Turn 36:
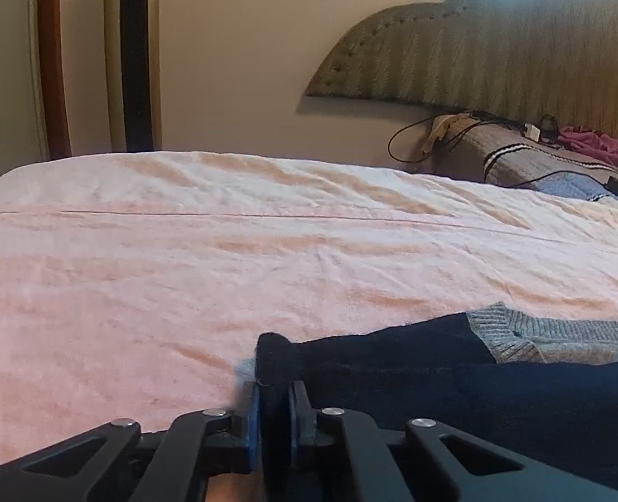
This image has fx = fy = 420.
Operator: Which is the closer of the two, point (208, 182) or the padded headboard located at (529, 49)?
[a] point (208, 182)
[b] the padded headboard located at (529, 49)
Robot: a
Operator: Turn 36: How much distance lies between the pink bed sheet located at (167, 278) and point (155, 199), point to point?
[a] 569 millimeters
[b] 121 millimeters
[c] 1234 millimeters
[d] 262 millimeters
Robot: b
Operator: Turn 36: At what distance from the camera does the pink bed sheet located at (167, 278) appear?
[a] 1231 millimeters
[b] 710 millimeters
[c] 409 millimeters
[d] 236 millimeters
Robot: d
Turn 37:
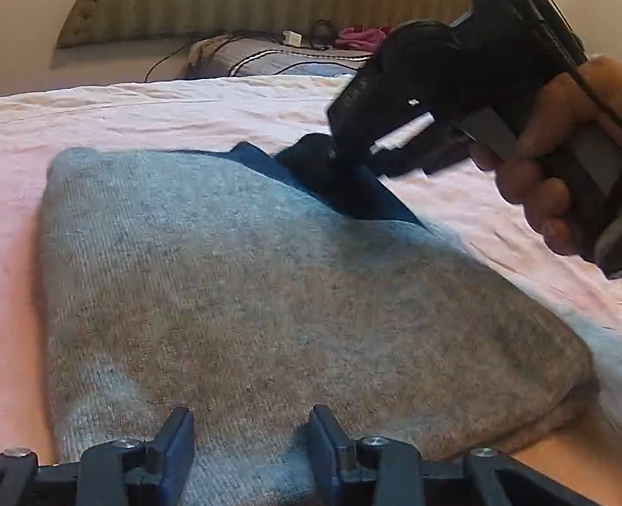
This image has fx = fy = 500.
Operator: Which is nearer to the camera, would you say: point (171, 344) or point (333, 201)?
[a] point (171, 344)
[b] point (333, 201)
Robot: a
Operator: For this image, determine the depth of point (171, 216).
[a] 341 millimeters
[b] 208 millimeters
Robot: b
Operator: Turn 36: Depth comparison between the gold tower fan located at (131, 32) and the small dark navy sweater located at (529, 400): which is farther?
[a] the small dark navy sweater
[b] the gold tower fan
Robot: b
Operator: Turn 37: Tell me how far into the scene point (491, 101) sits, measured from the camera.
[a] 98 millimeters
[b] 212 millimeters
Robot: b
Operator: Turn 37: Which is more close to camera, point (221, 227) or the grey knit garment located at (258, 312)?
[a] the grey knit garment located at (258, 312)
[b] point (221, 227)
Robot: a
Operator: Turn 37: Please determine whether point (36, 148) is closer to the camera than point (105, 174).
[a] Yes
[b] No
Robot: b
